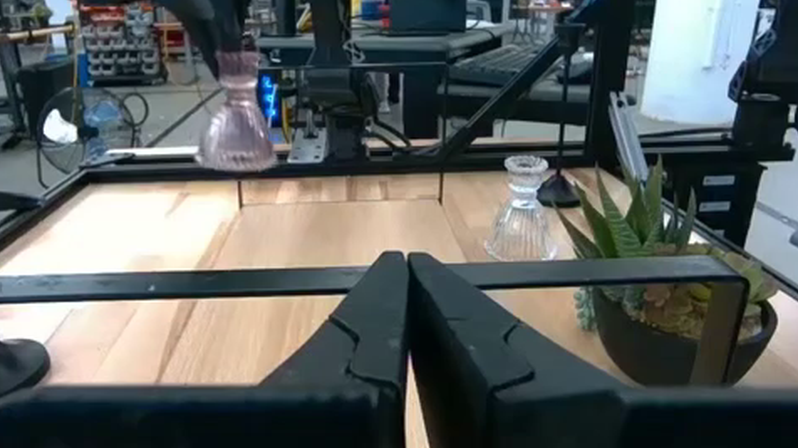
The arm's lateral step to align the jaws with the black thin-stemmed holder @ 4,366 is 9.3 in to the left.
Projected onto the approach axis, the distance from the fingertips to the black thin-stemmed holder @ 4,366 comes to 7.2 in.
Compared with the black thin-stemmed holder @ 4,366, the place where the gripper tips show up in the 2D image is higher.
